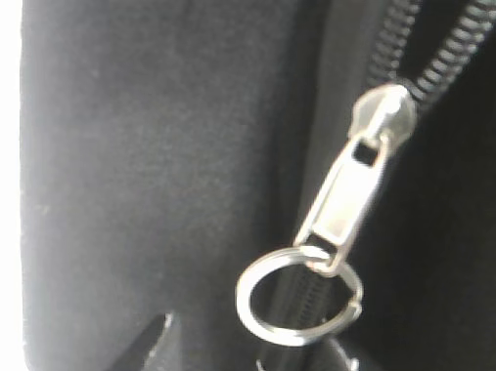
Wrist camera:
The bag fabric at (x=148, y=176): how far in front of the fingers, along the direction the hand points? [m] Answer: 0.011 m
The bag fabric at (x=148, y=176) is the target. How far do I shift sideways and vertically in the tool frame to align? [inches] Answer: left by 0.9 in; up by 1.7 in
